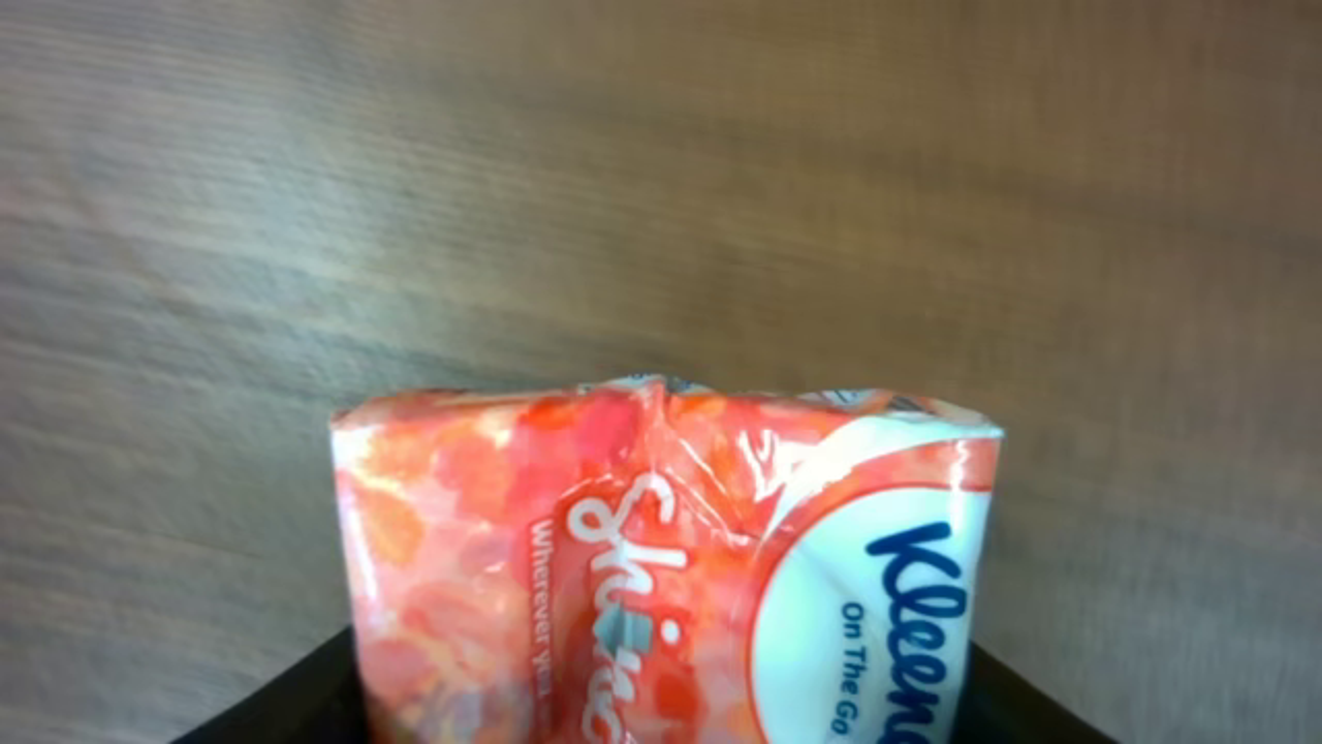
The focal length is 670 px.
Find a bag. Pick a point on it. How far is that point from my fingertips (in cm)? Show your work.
Where the fingertips would meet: at (653, 616), depth: about 9.5 cm
Bag: at (664, 559), depth: about 7.0 cm
Forward = object depth - fingertip depth = 7.0 - 9.5 = -2.5 cm
Right of the fingertips: about 0.1 cm
Down from the fingertips: about -1.5 cm
Straight-line distance = sqrt(forward^2 + right^2 + down^2) = sqrt((-2.5)^2 + 0.1^2 + (-1.5)^2) = 2.9 cm
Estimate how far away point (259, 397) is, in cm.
13.1
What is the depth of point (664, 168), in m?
0.135
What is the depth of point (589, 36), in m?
0.140
